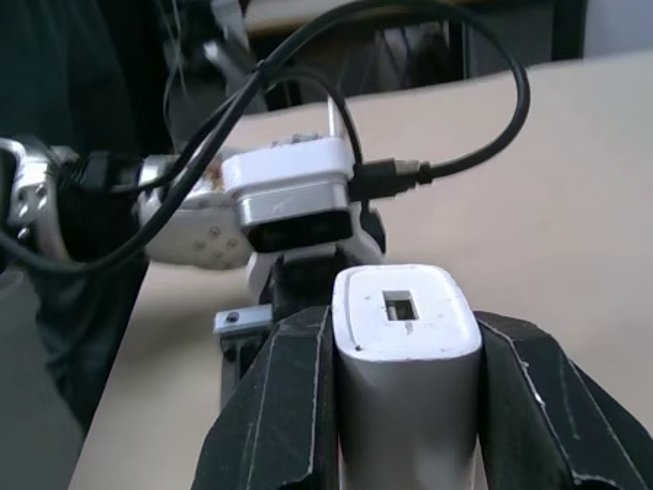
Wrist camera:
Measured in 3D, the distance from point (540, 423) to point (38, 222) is 285 mm.
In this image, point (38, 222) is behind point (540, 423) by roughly 229 mm.
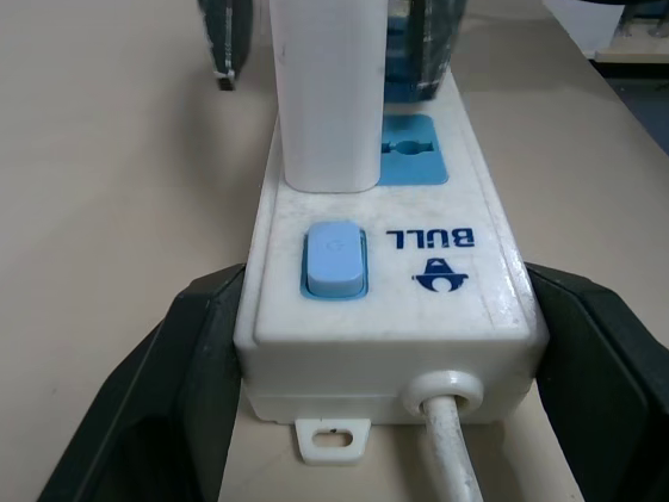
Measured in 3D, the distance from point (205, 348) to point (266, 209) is 47 mm.
